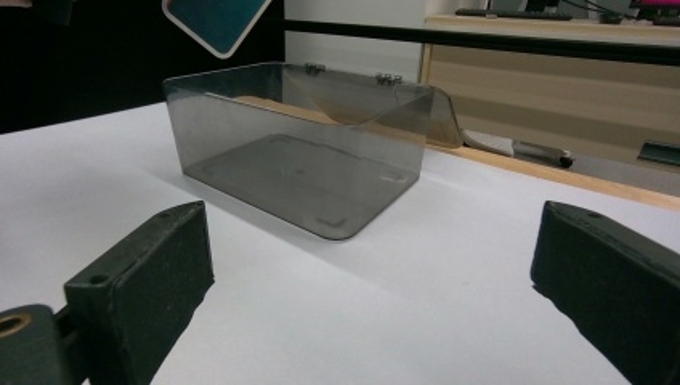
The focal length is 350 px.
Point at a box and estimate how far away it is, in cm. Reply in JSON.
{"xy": [300, 138], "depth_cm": 25.4}
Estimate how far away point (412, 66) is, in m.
1.468
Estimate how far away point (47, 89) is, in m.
0.858
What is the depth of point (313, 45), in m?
1.708
